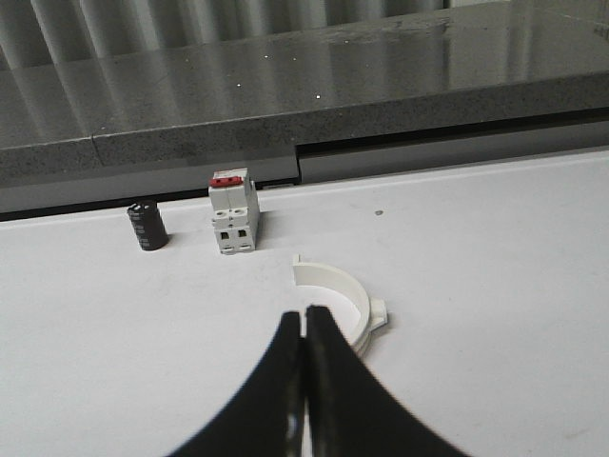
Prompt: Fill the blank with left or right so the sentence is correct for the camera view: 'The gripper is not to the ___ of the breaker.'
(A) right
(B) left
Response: (B)

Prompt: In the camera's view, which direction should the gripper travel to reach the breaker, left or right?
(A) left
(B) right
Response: (A)

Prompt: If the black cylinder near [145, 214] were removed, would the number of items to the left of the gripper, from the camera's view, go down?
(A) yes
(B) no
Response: (A)

